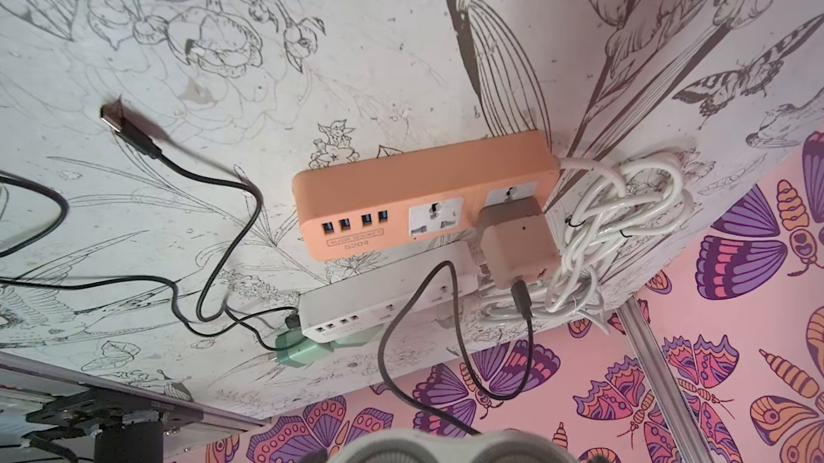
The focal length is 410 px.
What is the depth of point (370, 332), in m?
0.421
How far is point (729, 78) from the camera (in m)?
0.282
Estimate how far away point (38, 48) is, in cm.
14.4
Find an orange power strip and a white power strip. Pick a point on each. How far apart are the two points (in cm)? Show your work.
Orange power strip: at (384, 202), depth ≈ 23.1 cm
White power strip: at (355, 304), depth ≈ 35.4 cm
Offset across the image ≈ 8.4 cm
Depth offset = 35.4 − 23.1 = 12.3 cm
Total distance = √(offset across the image² + depth offset²) = √(8.4² + 12.3²) = 14.9 cm
